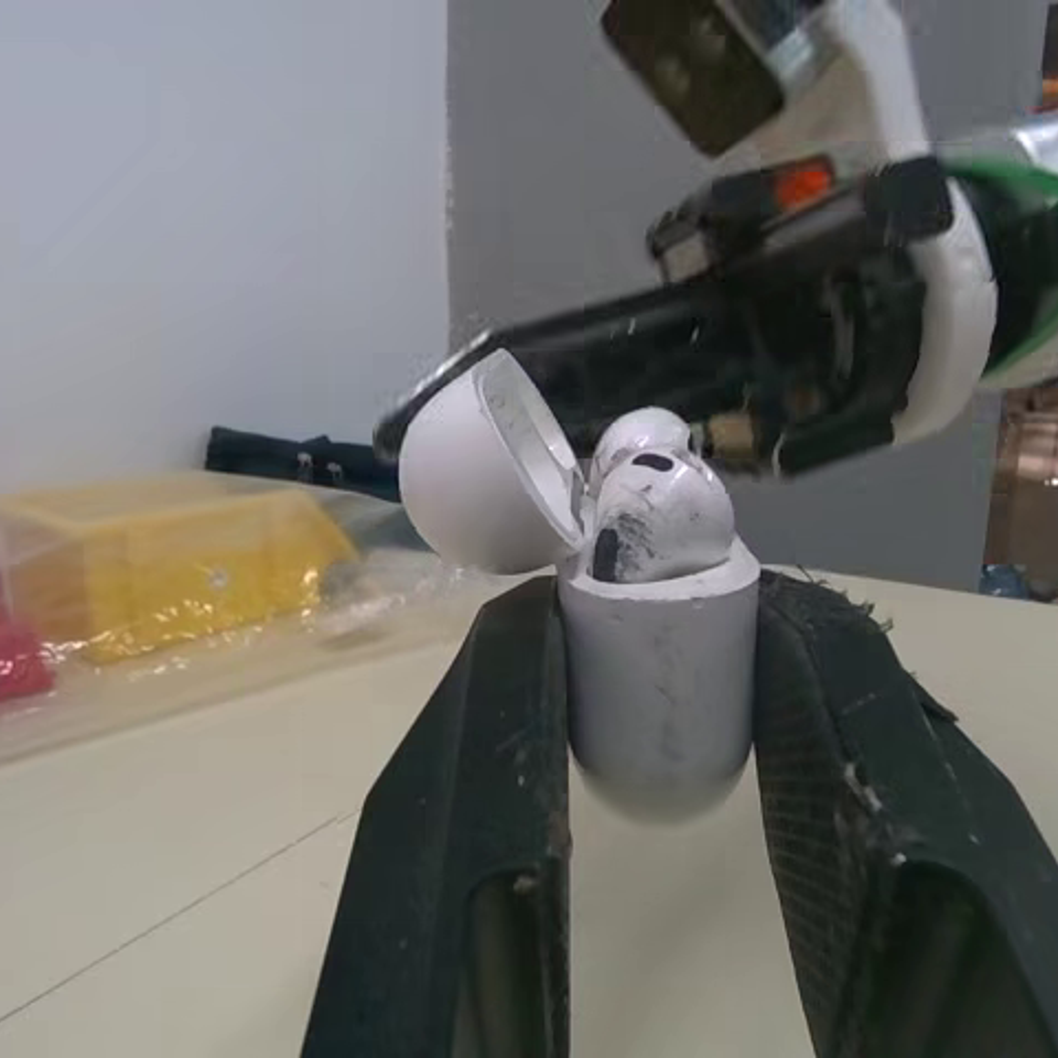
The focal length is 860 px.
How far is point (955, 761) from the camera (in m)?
0.064
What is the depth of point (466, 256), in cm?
93.8
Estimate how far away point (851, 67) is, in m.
0.158
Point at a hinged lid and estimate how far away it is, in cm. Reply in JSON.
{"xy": [486, 461], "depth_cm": 8.6}
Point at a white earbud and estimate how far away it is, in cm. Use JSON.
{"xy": [655, 503], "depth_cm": 8.4}
